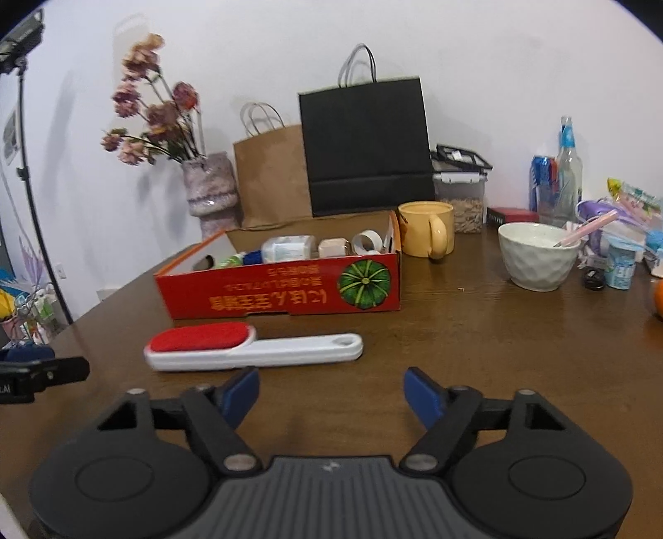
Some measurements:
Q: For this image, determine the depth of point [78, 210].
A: 38.8 inches
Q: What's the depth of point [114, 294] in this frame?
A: 22.5 inches
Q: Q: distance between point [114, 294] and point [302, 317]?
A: 19.7 inches
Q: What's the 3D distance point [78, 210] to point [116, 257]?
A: 13.2 inches
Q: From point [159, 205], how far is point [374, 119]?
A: 29.2 inches
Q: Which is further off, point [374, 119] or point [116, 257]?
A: point [116, 257]
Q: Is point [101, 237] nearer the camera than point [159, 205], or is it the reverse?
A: point [159, 205]
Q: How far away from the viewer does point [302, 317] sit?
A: 14.6 inches
